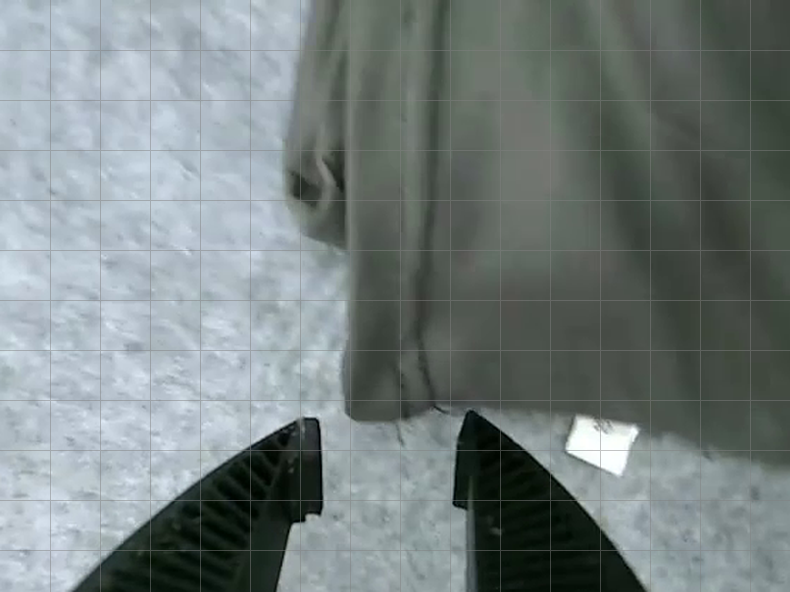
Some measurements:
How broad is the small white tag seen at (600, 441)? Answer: 17 mm.
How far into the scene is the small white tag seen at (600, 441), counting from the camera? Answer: 166 mm.
